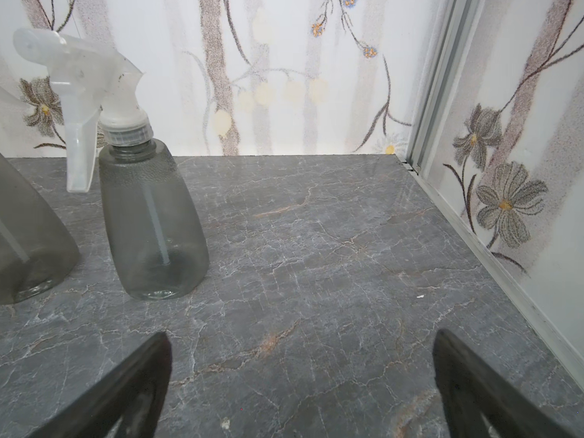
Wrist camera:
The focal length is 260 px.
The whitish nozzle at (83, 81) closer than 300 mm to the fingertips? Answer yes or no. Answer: yes
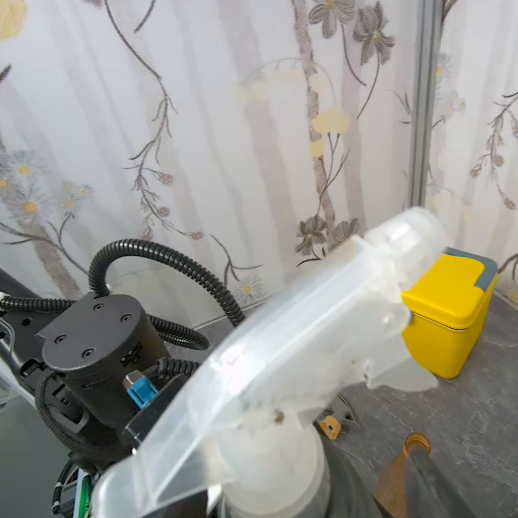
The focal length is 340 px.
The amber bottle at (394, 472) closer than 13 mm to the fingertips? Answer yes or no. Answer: no
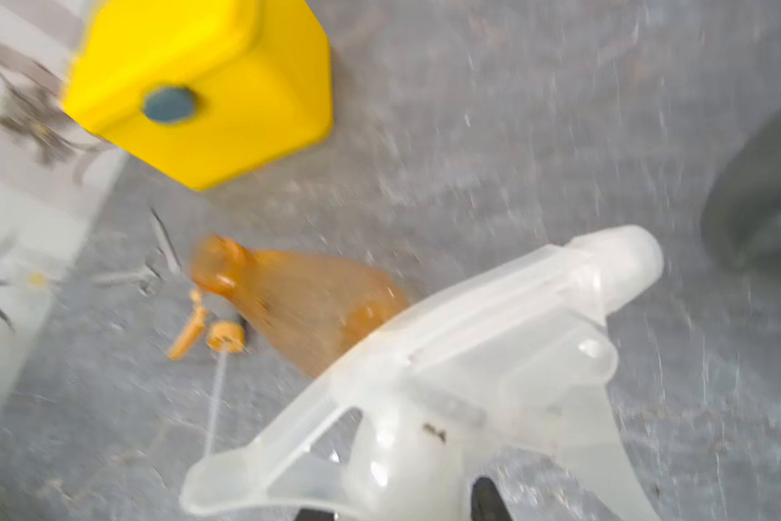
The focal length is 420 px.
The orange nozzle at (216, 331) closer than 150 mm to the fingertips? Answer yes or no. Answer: no
